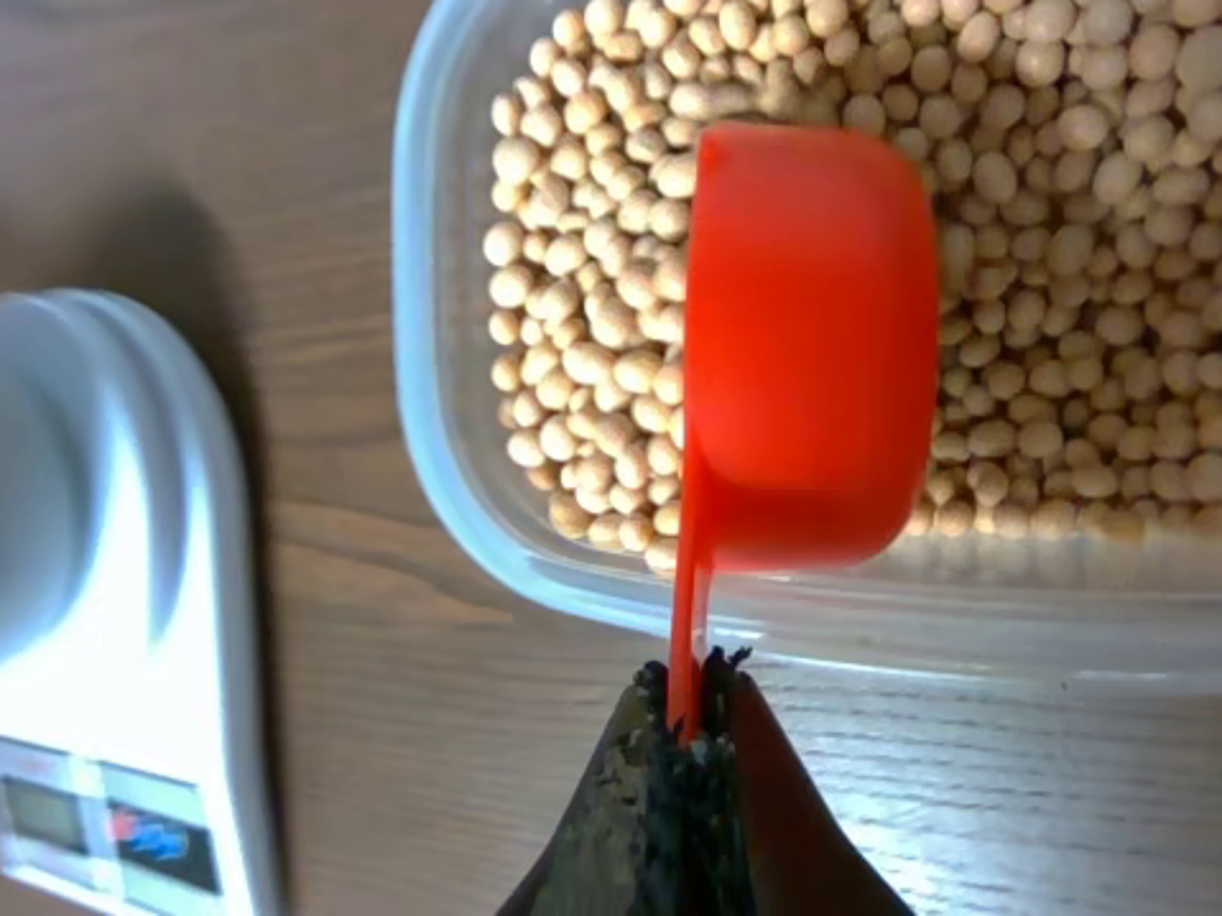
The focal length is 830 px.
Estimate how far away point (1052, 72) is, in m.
0.121
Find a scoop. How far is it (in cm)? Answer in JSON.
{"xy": [809, 358], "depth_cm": 9.4}
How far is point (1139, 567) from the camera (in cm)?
11.8
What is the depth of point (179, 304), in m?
0.293
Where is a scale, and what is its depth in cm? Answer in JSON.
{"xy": [110, 723], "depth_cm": 28.0}
